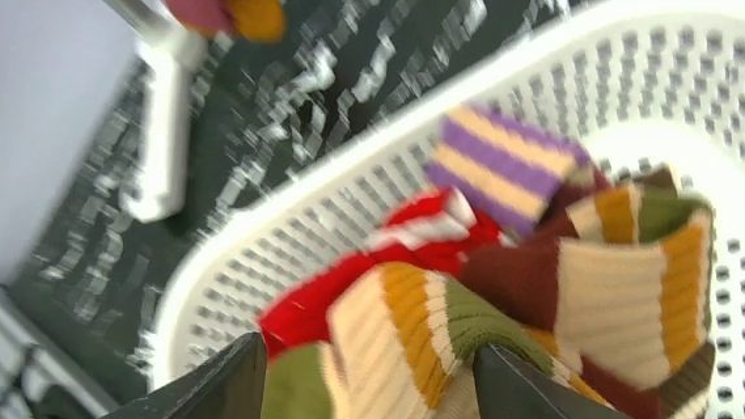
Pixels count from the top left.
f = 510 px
Question: The basket @ (663, 72): still ahead of the fingertips after they advance 90mm in the direction they face?
Answer: Yes.

Question: Is the basket @ (663, 72) to the gripper's left or to its right?
Answer: Right.

